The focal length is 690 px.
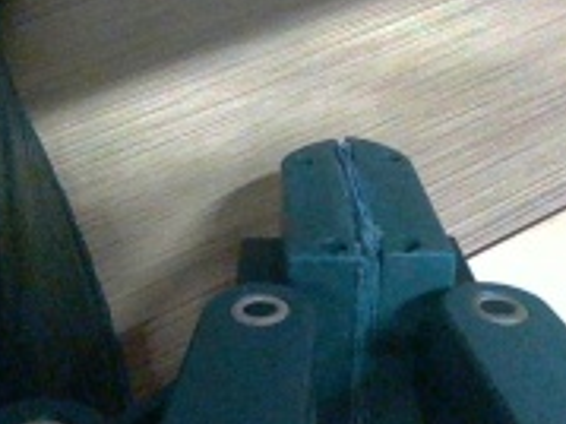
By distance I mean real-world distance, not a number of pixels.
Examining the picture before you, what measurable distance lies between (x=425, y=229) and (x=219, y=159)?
0.052m

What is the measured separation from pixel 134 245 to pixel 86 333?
1.04 inches

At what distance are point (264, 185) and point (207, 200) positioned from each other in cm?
1.0

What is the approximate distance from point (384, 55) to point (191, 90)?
3.8cm

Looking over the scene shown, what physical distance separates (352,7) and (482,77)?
3.0cm

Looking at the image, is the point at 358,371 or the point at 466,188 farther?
the point at 466,188

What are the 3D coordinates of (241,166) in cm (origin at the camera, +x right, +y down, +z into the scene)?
(-0.7, -0.8, 12.2)

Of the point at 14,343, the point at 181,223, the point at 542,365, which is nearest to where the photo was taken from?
the point at 542,365

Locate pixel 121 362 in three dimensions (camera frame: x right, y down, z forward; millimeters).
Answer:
(-22, 21, 96)

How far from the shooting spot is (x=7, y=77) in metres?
0.126

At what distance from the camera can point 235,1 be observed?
0.456 feet

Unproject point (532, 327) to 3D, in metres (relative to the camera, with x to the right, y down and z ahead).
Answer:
(0.025, 0.011, 0.069)

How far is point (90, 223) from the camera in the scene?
117 millimetres

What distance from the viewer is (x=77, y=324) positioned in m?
0.091

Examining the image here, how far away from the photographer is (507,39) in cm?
13.5

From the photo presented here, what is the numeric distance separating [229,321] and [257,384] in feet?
0.035

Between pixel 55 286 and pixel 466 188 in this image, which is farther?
pixel 466 188

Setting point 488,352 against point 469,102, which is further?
point 469,102

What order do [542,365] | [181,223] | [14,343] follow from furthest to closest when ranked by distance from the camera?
[181,223]
[14,343]
[542,365]

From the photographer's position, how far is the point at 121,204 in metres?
0.119

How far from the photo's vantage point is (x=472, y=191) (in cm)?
12.0

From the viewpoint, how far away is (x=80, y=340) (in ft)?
0.294

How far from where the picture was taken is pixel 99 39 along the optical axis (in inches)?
5.30
